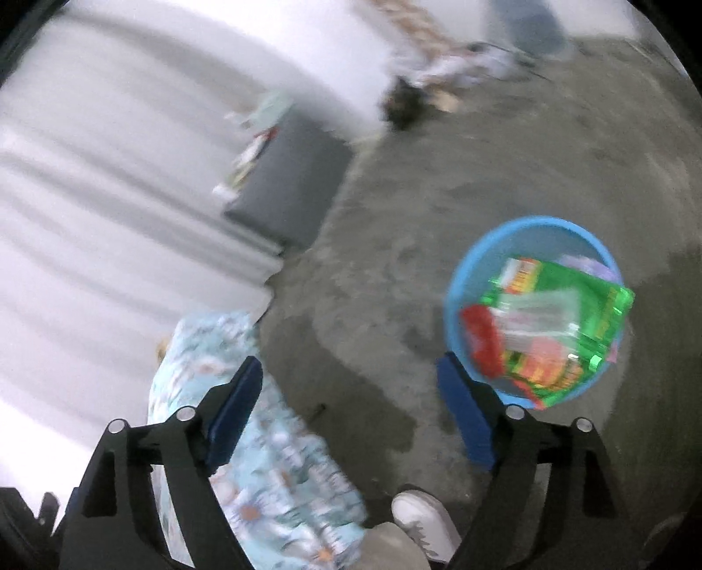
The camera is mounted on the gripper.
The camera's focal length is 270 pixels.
estimated depth of the spot at pixel [299, 174] (mm): 1092
the spot at pixel [276, 160] observed depth (mm): 1016
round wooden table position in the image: Not in the image
